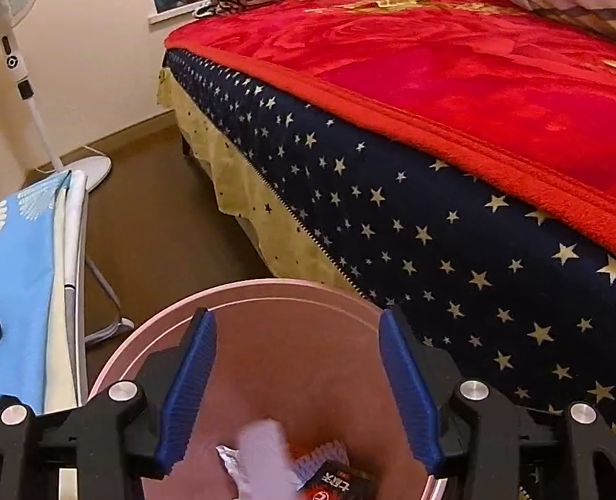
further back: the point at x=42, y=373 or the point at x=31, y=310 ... The point at x=31, y=310.
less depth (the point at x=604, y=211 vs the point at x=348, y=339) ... The point at x=604, y=211.
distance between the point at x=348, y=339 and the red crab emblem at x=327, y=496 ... 7.1 inches.
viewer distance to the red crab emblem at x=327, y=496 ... 13.2 inches.
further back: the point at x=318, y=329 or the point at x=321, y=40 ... The point at x=321, y=40.
